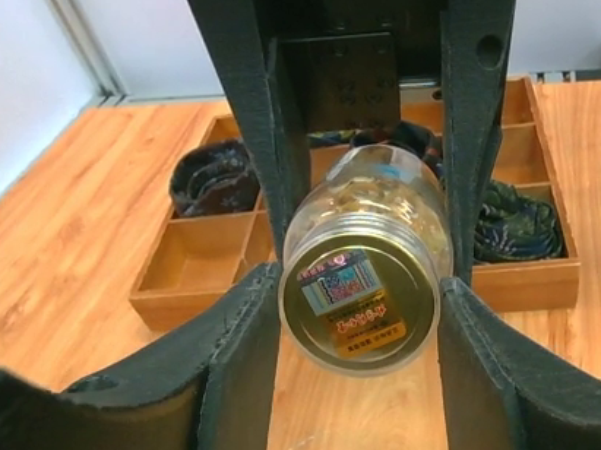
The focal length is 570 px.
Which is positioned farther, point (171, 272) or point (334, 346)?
point (171, 272)

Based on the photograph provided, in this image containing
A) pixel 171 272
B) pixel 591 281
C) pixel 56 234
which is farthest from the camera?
pixel 56 234

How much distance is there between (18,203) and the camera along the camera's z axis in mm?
717

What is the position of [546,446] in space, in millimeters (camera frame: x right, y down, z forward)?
(26, 23, 58)

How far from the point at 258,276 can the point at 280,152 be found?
0.059 m

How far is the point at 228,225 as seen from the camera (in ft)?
1.695

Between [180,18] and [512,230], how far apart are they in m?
0.610

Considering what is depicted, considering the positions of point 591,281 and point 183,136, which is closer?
point 591,281

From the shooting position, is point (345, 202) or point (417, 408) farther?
point (417, 408)

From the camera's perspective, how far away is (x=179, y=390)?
7.3 cm

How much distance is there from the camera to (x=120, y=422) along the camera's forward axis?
5.4 cm

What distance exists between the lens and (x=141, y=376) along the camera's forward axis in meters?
0.080

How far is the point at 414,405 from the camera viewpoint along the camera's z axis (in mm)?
388

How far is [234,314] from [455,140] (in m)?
0.096

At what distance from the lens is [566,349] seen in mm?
384

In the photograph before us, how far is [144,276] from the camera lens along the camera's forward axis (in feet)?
1.597

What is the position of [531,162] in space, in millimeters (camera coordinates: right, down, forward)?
(209, -56, 497)

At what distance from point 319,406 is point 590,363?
7.50 inches

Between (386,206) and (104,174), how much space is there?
0.625 meters

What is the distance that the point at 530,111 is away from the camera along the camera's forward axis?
517 millimetres

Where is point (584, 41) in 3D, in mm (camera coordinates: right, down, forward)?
(354, -230, 673)

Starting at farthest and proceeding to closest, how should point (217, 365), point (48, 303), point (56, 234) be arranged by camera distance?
point (56, 234), point (48, 303), point (217, 365)
